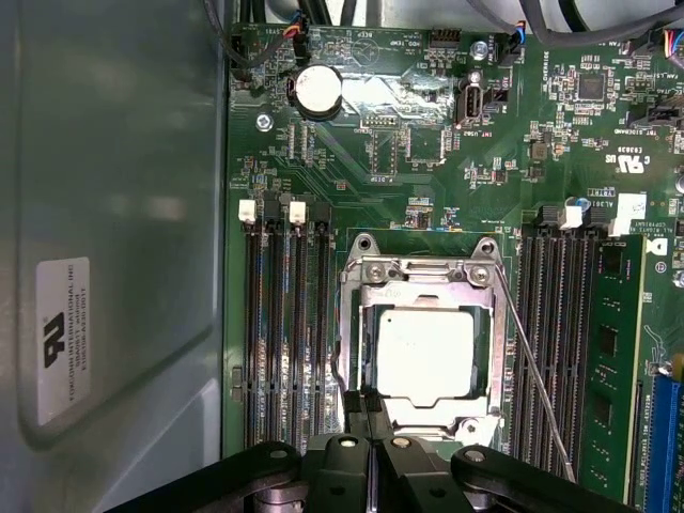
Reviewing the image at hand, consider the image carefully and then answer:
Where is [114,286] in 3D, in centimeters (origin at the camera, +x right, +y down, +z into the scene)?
(-5.3, 0.5, 10.0)

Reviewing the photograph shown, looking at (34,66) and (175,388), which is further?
(175,388)

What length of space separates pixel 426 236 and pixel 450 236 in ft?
0.04

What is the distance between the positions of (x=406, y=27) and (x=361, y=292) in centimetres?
12.7

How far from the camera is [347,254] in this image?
191mm

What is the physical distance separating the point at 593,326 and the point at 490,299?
0.05 m

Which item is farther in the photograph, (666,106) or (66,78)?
(666,106)

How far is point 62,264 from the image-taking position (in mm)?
80

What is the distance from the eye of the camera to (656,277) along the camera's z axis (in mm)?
194

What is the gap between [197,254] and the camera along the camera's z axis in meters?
0.16

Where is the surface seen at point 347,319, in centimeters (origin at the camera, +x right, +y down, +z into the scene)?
(0.4, 2.4, 19.1)

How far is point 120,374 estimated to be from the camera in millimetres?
103

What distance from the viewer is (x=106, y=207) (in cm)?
9.5

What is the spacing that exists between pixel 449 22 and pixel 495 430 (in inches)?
7.56

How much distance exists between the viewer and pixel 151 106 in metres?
0.12

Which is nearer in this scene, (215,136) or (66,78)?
(66,78)

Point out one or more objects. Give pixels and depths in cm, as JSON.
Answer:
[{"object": "cpu cover", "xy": [428, 286], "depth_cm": 18.4}]

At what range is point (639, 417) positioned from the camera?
0.636 ft
